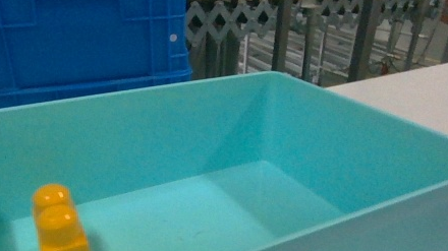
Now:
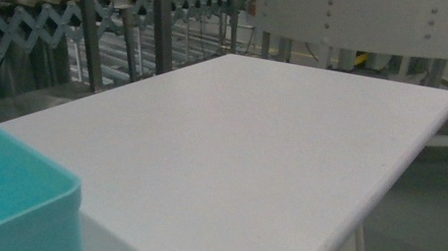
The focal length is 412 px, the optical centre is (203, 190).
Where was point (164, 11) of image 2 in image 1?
[373, 13]
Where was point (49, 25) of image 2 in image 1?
[239, 20]
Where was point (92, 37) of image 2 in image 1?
[283, 34]
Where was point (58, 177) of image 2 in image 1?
out of view
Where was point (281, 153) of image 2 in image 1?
out of view
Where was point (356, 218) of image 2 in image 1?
out of view
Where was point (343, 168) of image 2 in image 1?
out of view
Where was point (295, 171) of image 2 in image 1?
out of view
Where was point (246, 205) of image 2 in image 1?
out of view
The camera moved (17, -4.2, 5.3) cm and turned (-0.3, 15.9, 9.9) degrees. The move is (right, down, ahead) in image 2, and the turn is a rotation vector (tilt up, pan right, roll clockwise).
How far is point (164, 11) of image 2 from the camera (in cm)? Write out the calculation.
Match in image 1: (373, 13)
Lens distortion: small
Corrected for the turn = (373, 13) rotated by (0.3, -15.9, -9.9) degrees = (221, 6)
Parallax in x = 221 - 164 = 57 px
Pixels from centre = 221 - 203 = 18 px
Depth = (focal length · move right - pixels from centre · move ahead) / parallax = (412 · 17 - 18 · 5.3) / 57 = (7004 - 95.4) / 57 = 6908.6 / 57 = 121.2 cm
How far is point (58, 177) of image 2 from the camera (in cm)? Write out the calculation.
Match in image 1: out of view, so can't triangulate
Depth by eye ≈ 24.5 cm
